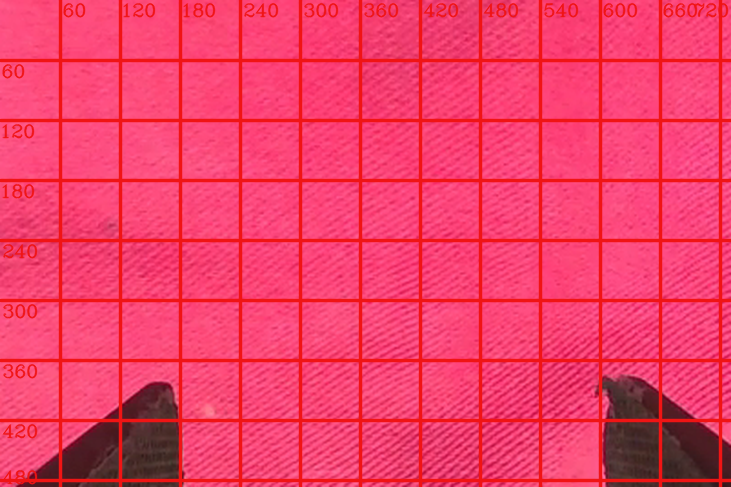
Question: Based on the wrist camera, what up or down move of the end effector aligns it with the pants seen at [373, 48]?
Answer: 3.5 cm up.

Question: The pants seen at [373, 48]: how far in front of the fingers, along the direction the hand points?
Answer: 5.3 cm.

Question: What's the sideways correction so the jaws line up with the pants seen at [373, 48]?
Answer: 0.3 cm left.

